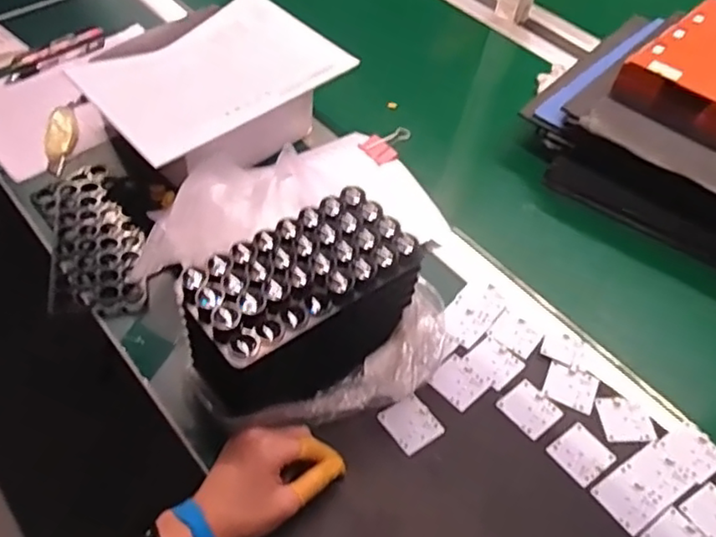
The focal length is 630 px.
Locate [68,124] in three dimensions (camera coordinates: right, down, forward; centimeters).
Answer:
(-37.4, -18.5, 79.5)

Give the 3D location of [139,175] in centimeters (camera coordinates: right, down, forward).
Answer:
(-27.3, -11.5, 77.1)

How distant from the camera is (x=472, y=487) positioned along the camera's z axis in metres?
0.563

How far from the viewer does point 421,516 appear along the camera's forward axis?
0.542m

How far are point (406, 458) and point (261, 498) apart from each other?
14.8 cm

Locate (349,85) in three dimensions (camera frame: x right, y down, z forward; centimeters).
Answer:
(-2.8, -46.3, 165.2)

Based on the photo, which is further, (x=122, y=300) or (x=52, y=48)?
(x=52, y=48)

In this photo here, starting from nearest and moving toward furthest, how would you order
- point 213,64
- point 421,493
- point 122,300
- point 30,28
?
1. point 421,493
2. point 122,300
3. point 213,64
4. point 30,28

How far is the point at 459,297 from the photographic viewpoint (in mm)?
693

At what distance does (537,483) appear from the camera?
0.570m

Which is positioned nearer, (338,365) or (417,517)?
(417,517)

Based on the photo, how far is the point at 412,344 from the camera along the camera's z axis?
0.594 m

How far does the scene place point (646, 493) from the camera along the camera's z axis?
0.573 meters

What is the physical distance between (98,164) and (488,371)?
53.2 centimetres

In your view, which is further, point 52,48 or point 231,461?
point 52,48

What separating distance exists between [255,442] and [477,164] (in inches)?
33.98

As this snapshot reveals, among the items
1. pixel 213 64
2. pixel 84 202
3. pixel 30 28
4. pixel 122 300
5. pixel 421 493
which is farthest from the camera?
pixel 30 28

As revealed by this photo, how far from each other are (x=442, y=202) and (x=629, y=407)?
73.6 centimetres

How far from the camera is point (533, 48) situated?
1.105m

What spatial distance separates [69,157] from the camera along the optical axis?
30.56 inches

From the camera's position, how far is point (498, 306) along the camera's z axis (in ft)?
2.261

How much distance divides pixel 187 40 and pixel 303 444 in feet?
1.814

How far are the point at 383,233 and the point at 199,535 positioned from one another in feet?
0.947
